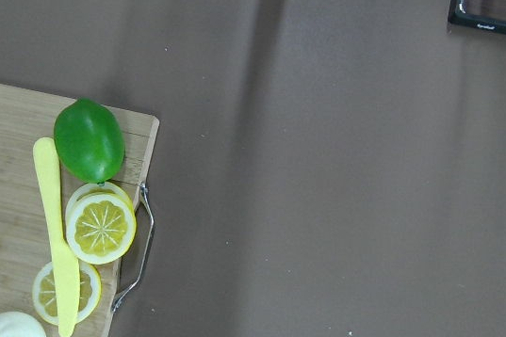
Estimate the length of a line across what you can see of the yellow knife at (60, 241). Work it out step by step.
Real span ~ 16.9 cm
Endpoints: (45, 137), (73, 331)
Span in the image = sqrt((73 - 45)**2 + (331 - 137)**2) = 196 px
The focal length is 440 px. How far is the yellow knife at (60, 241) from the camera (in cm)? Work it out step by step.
Distance from the camera = focal length * real span / span in the image = 440 * 16.9 / 196 = 37.9 cm
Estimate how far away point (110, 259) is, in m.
0.362
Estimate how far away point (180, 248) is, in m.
0.394
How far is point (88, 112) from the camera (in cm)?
35.2
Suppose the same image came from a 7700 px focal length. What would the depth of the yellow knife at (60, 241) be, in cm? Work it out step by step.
Distance from the camera = focal length * real span / span in the image = 7700 * 16.9 / 196 = 663.9 cm
